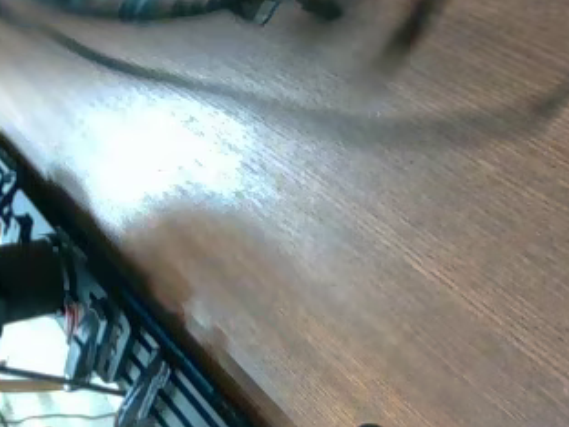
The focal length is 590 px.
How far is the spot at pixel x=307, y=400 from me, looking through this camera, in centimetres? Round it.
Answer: roughly 35cm
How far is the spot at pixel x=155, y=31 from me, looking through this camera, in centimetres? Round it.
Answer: roughly 40cm
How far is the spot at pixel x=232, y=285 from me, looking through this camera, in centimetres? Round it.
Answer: roughly 38cm
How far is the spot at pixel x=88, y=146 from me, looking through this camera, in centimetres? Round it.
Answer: roughly 47cm
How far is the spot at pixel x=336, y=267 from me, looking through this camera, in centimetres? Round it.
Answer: roughly 33cm
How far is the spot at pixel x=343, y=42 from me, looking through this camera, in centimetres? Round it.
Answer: roughly 32cm
